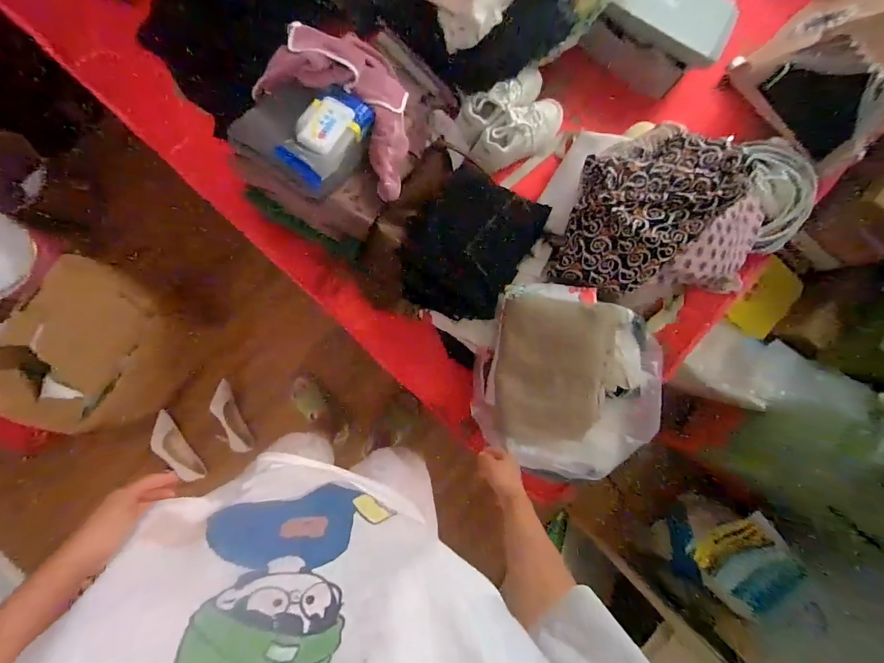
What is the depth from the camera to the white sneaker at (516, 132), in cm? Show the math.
Edges: (480, 167), (558, 102)
Real size across the line of sight ~ 24.9 cm
Apparent size = sqrt((558 - 480)**2 + (167 - 102)**2) = 102 px
Focal length ~ 390 px
Distance from the camera = focal length * real size / apparent size = 390 * 24.9 / 102 = 95.2 cm
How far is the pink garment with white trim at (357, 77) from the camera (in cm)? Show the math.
Edges: (274, 53), (407, 159)
Real size across the line of sight ~ 31.7 cm
Apparent size = sqrt((407 - 274)**2 + (159 - 53)**2) = 170 px
Distance from the camera = focal length * real size / apparent size = 390 * 31.7 / 170 = 72.7 cm
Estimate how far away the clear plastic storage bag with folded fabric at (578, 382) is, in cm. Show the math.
Edges: (569, 286), (569, 481)
Real size across the line of sight ~ 39.5 cm
Apparent size = 481 - 286 = 195 px
Distance from the camera = focal length * real size / apparent size = 390 * 39.5 / 195 = 79.0 cm
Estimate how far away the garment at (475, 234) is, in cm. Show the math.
Edges: (489, 177), (422, 309)
Real size across the line of sight ~ 32.4 cm
Apparent size = sqrt((489 - 422)**2 + (309 - 177)**2) = 148 px
Distance from the camera = focal length * real size / apparent size = 390 * 32.4 / 148 = 85.4 cm
